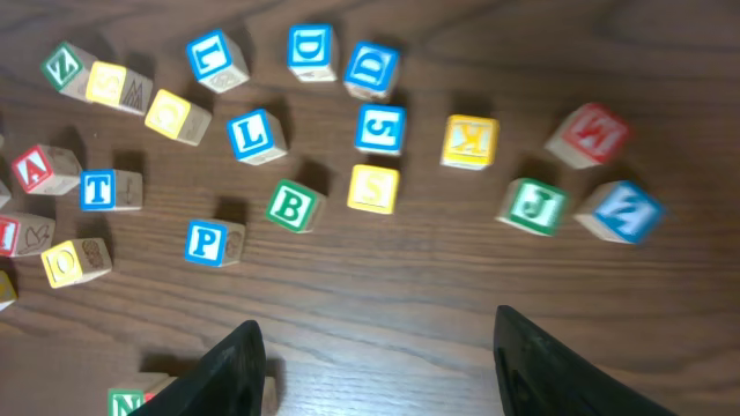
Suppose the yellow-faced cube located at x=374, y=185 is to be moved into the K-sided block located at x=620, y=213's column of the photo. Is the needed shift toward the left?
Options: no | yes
no
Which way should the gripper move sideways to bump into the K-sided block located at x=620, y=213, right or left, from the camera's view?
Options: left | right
right
